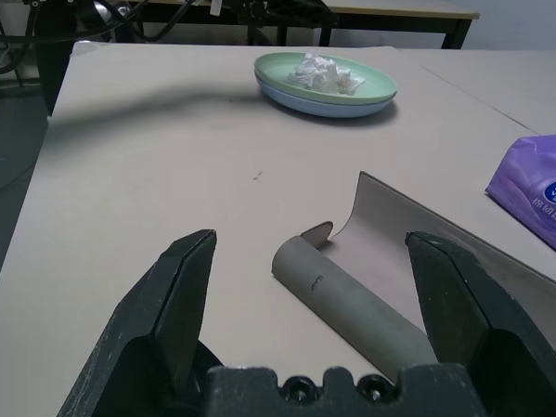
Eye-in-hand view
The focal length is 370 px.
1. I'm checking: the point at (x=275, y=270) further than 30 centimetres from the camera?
No.
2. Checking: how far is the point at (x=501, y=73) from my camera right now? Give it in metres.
Around 0.720 metres.
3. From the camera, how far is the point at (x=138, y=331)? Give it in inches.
Around 3.0 inches.
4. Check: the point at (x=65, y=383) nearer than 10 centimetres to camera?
No.
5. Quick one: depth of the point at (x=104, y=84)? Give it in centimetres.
Around 44.8 centimetres.
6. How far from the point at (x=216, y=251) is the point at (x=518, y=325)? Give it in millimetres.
Around 197 millimetres.
